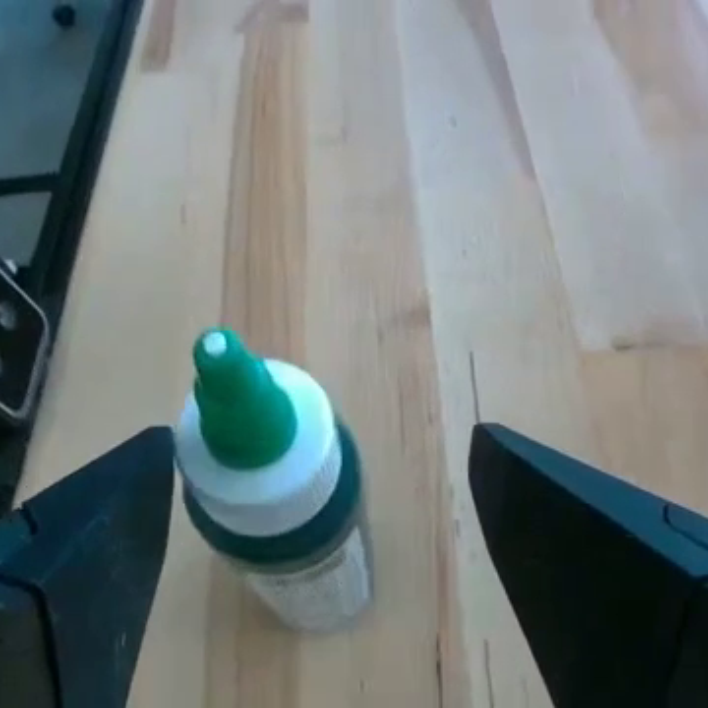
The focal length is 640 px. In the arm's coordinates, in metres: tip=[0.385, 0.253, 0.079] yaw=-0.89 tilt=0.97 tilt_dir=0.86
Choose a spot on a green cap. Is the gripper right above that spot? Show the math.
Green cap: at (246, 413)
Going straight down, the gripper lands at: (338, 461)
Gap right in the picture ≈ -0.010 m
Gap up in the picture ≈ -0.001 m
Picture right, in the arm's axes = (cos(yaw), sin(yaw)) = (cos(-0.89), sin(-0.89)) = (0.629, -0.777)
Picture up, in the arm's axes = (-sin(yaw), cos(yaw)) = (0.777, 0.629)
Move = gap right · picture right + gap up · picture up = -0.010 · (0.629, -0.777) + (-0.001) · (0.777, 0.629) = (-0.007, 0.007) m
Goal = tip + move = (0.385, 0.253) + (-0.007, 0.007) = (0.378, 0.260) m
Distance to move = √((-0.007)² + 0.007²) = 0.010 m
Lined up (within 0.02 m)? 0.010 < 0.02, so yes
